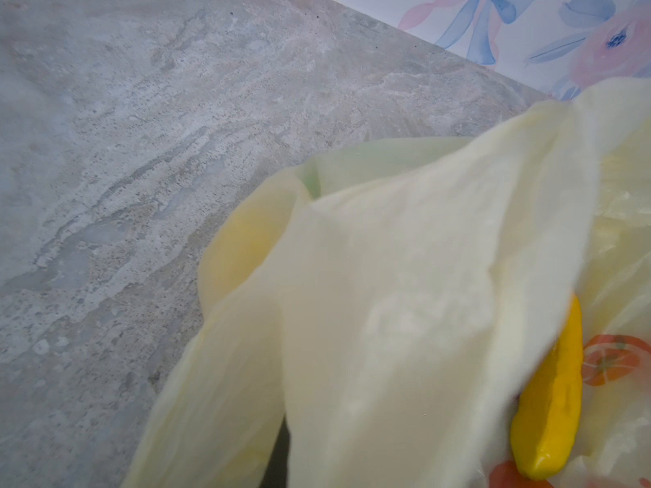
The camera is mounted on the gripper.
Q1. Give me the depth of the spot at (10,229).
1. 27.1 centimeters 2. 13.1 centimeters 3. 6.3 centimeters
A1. 2

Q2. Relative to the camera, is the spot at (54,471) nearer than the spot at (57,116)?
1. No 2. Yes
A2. 2

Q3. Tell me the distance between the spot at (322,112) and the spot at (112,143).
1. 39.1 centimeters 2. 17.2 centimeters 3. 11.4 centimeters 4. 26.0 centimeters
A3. 2

